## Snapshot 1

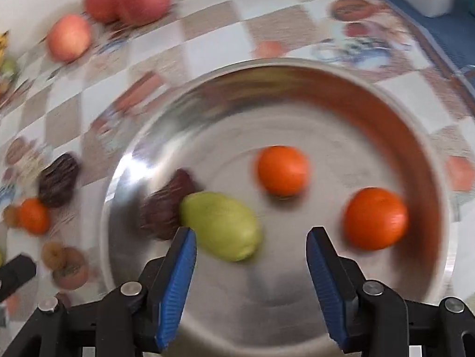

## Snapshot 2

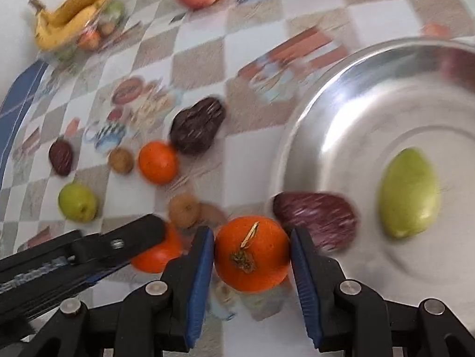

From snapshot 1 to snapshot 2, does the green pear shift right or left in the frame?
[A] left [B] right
B

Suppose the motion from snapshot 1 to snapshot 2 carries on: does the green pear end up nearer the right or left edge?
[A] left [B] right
B

